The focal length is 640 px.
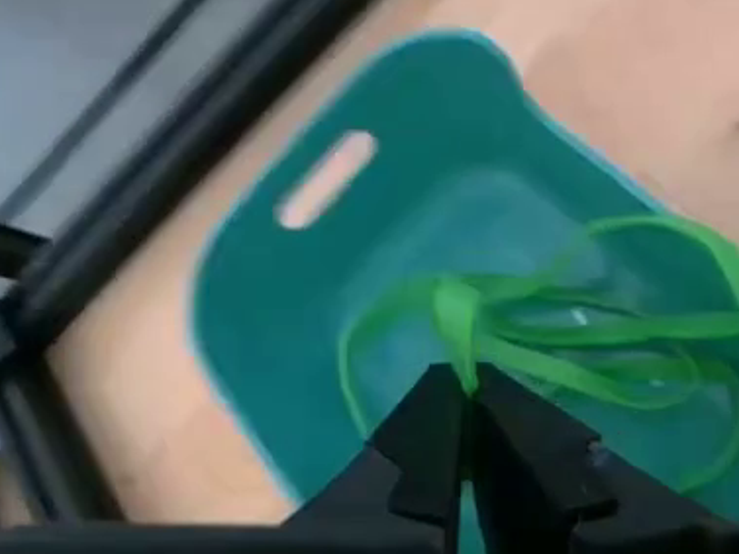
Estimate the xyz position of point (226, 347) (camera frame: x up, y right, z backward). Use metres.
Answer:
(-0.018, -0.036, -0.162)

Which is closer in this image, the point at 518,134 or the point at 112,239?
the point at 518,134

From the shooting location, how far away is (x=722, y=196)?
168 mm

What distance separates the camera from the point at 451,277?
0.627 ft

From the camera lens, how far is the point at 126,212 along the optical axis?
0.779 feet

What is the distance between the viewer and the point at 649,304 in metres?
0.17

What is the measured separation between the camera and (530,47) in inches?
7.95

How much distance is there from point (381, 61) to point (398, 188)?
44 millimetres

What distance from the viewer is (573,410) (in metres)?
0.17

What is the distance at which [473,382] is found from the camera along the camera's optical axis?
3.79 inches

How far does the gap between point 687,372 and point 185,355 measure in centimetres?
16.7

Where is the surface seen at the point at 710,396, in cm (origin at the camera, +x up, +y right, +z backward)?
(-3.1, 8.7, -15.7)

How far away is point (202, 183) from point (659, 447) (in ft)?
0.60

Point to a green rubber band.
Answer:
(594, 325)

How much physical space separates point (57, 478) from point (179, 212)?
0.10m

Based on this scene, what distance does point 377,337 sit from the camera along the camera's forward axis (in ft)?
0.65

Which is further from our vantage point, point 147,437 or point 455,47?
point 147,437

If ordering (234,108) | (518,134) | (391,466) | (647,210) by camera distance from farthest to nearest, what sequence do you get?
(234,108) → (518,134) → (647,210) → (391,466)
